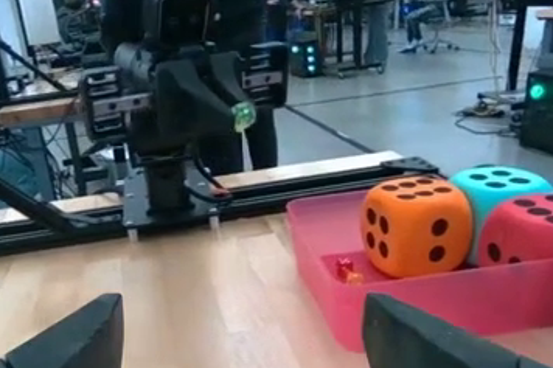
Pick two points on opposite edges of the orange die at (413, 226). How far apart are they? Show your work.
Physical span ≈ 10.0 cm
Edge pixels: (362, 233), (471, 219)
Apparent span = √((471 - 362)² + (233 - 219)²) = 110 px
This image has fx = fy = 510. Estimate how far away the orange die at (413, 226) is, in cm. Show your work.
Distance = focal length · physical span / apparent span = 510 · 10.0 / 110 = 46.4 cm
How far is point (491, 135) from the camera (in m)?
3.36
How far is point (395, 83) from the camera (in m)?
4.95
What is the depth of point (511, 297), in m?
0.39
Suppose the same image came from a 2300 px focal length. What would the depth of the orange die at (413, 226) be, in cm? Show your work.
Distance = focal length · physical span / apparent span = 2300 · 10.0 / 110 = 209.1 cm
